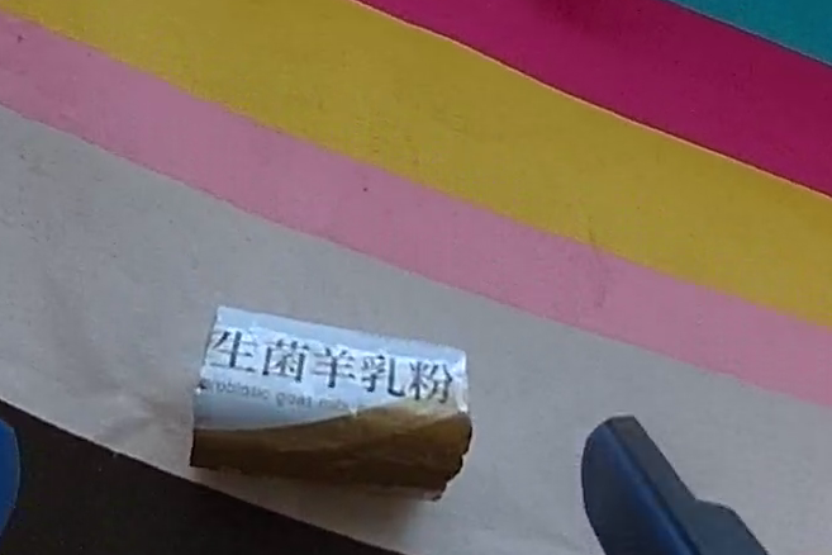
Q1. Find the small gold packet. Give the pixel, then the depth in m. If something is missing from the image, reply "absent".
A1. (333, 406), 0.119 m

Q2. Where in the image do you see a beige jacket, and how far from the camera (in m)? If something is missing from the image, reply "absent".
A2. absent

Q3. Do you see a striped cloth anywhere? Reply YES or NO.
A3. YES

